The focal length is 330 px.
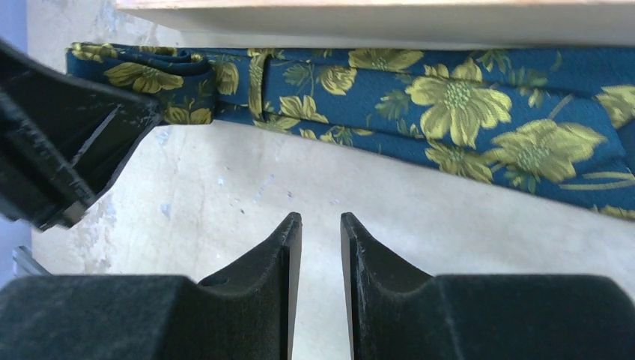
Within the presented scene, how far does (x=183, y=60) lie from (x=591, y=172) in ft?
0.771

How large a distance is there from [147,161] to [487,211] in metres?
0.309

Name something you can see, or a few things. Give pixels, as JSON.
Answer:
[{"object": "navy tie", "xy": [464, 105]}]

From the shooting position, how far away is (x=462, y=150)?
0.163 m

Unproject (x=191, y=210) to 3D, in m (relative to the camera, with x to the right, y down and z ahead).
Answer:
(-0.121, 0.023, 0.296)

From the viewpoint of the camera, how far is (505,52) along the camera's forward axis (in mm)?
149

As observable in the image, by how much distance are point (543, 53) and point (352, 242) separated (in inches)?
4.74

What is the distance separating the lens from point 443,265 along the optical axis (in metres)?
0.183

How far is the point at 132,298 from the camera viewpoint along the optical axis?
3.3cm

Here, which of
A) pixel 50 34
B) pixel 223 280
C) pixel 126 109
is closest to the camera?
pixel 223 280

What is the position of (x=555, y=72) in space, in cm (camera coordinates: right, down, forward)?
(10.1, -4.9, 13.9)

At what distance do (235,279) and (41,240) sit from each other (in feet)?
1.922

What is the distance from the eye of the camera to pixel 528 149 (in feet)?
0.461

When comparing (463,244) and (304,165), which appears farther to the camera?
(304,165)

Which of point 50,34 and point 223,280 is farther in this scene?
point 50,34

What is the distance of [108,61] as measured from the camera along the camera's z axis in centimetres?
17.8

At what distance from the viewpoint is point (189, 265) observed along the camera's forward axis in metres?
0.305

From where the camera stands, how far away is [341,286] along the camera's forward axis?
0.220m
